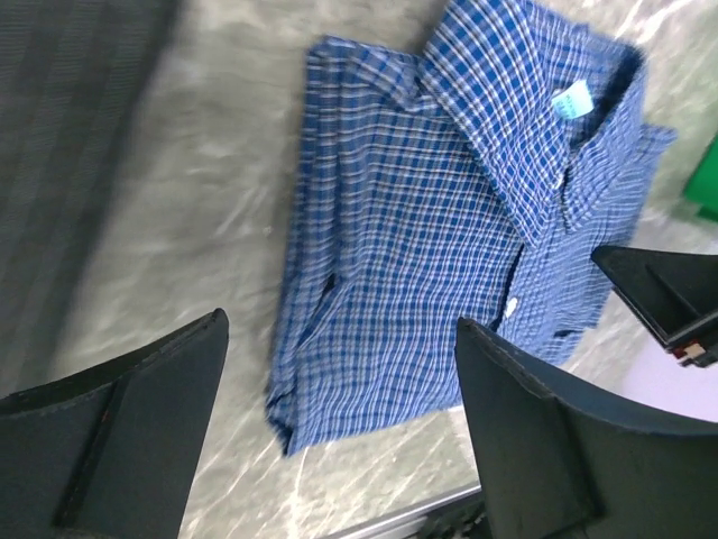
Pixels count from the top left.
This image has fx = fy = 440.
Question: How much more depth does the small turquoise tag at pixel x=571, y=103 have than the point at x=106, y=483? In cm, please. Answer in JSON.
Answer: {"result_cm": 12.9}

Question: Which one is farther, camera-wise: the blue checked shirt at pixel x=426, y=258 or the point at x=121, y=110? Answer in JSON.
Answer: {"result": "blue checked shirt at pixel x=426, y=258"}

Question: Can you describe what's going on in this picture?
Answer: A folded, checked collared shirt lies on a shiny grey surface, seen from above between two dark gripper fingers. A black object reaches in from the right, near patches of green and pale lilac at the edge. A broad dark strip runs down the left side.

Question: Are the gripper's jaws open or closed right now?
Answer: The gripper is open, with a wide gap between its two fingers.

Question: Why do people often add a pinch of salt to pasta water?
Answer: It seasons the pasta as it cooks, giving it more flavour.

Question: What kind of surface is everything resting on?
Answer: A shiny, mottled grey surface

